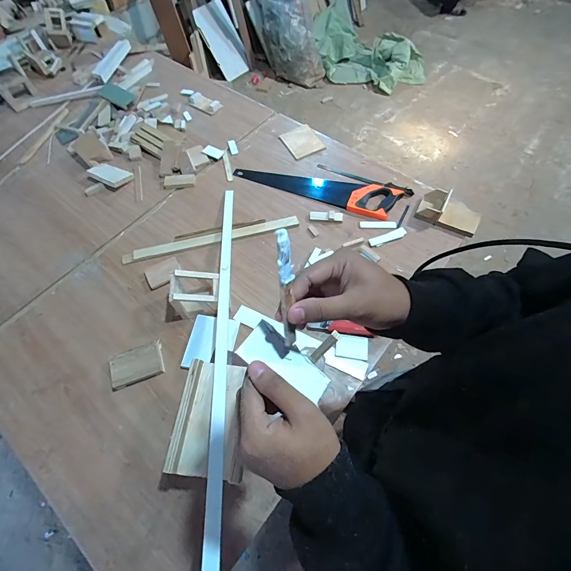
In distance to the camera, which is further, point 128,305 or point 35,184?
point 35,184

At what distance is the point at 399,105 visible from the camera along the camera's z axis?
2.30 metres

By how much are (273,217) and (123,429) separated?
65.7 cm

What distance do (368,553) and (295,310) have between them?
191 mm

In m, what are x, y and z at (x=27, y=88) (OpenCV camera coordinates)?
(-1.052, -0.801, 1.271)

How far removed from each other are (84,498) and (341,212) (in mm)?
904

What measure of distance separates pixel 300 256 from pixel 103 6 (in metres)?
1.80

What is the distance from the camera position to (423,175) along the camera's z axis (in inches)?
79.92

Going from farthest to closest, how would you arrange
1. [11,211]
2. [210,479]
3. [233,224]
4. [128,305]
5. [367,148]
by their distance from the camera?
[367,148]
[11,211]
[233,224]
[128,305]
[210,479]

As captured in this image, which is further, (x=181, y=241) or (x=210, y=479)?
(x=181, y=241)

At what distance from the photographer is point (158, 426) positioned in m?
0.68

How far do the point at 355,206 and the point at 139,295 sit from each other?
0.66 metres

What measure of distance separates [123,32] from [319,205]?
4.937 ft

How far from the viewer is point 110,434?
0.67 m

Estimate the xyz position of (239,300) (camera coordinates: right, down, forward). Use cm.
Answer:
(-12.0, 4.0, 81.2)

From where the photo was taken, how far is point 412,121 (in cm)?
221.7

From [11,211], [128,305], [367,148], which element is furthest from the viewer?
[367,148]

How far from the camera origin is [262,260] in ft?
2.87

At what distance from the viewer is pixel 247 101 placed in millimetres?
1217

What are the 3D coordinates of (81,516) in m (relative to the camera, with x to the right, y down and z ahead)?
(-0.394, 0.447, 0.605)

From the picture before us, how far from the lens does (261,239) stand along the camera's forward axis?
897 mm

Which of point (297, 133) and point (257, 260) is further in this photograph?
point (297, 133)

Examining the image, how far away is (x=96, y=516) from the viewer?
1.984ft
